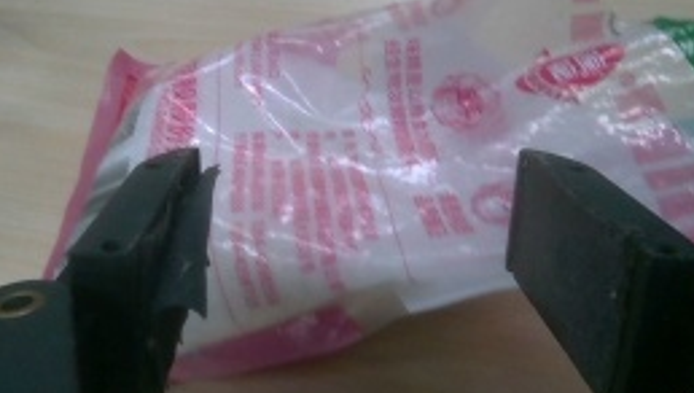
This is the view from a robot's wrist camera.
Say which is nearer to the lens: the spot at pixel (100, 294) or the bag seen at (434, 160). The spot at pixel (100, 294).
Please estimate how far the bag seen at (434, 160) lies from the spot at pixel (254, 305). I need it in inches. 2.4 in.
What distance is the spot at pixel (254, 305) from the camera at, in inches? 5.4 in.
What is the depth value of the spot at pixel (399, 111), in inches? 6.8 in.
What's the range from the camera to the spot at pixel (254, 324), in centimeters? 14.2 cm.
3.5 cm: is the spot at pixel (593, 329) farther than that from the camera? Yes.
